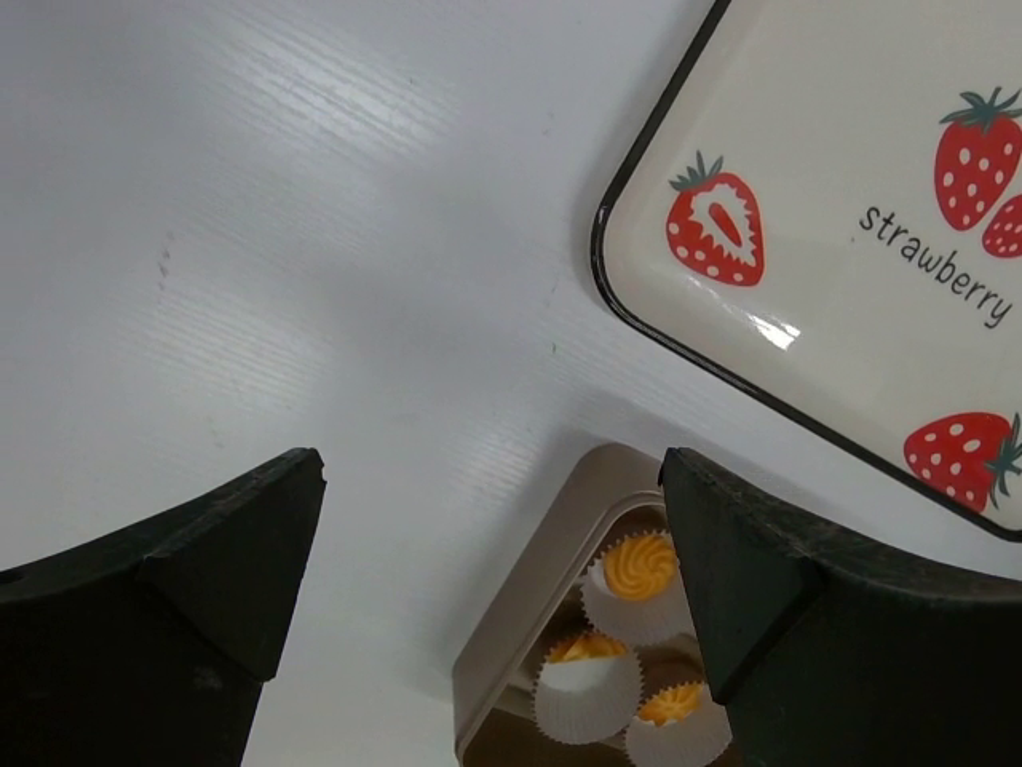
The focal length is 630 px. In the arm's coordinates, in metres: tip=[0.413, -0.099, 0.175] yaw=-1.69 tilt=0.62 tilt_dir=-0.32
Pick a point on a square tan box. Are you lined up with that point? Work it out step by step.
Square tan box: at (612, 496)
Where the gripper would land if lowered straight down: (456, 335)
Gap right in the picture ~ 0.068 m
Gap up in the picture ~ -0.070 m
Picture right, in the arm's axes = (cos(yaw), sin(yaw)) = (cos(-1.69), sin(-1.69)) = (-0.119, -0.993)
Picture up, in the arm's axes = (-sin(yaw), cos(yaw)) = (0.993, -0.119)
Move = gap right * picture right + gap up * picture up = 0.068 * (-0.119, -0.993) + (-0.070) * (0.993, -0.119) = (-0.078, -0.059) m
New position = tip + move = (0.413, -0.099) + (-0.078, -0.059) = (0.335, -0.158) m
Distance to move = sqrt((-0.078)**2 + (-0.059)**2) = 0.098 m
Lined up (within 0.02 m)? 0.098 >= 0.02, so no
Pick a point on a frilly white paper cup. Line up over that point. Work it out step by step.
Frilly white paper cup: at (583, 699)
Where the gripper would land if lowered straight down: (456, 335)
Gap right in the picture ~ 0.068 m
Gap up in the picture ~ -0.226 m
Picture right, in the arm's axes = (cos(yaw), sin(yaw)) = (cos(-1.69), sin(-1.69)) = (-0.119, -0.993)
Picture up, in the arm's axes = (-sin(yaw), cos(yaw)) = (0.993, -0.119)
Move = gap right * picture right + gap up * picture up = 0.068 * (-0.119, -0.993) + (-0.226) * (0.993, -0.119) = (-0.233, -0.041) m
New position = tip + move = (0.413, -0.099) + (-0.233, -0.041) = (0.180, -0.140) m
Distance to move = sqrt((-0.233)**2 + (-0.041)**2) = 0.237 m
Lined up before the move (within 0.02 m)? 0.237 >= 0.02, so no
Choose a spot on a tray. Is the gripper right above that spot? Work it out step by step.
Tray: at (807, 227)
Where the gripper would land if lowered straight down: (456, 335)
Gap right in the picture ~ 0.171 m
Gap up in the picture ~ 0.049 m
Picture right, in the arm's axes = (cos(yaw), sin(yaw)) = (cos(-1.69), sin(-1.69)) = (-0.119, -0.993)
Picture up, in the arm's axes = (-sin(yaw), cos(yaw)) = (0.993, -0.119)
Move = gap right * picture right + gap up * picture up = 0.171 * (-0.119, -0.993) + 0.049 * (0.993, -0.119) = (0.028, -0.176) m
New position = tip + move = (0.413, -0.099) + (0.028, -0.176) = (0.441, -0.275) m
Distance to move = sqrt(0.028**2 + (-0.176)**2) = 0.178 m
Lined up (within 0.02 m)? 0.178 >= 0.02, so no
